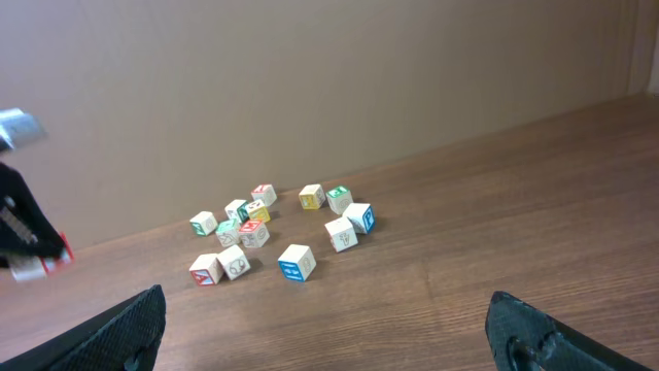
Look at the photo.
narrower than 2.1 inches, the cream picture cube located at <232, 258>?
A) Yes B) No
A
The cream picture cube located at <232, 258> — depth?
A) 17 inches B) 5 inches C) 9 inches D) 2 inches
A
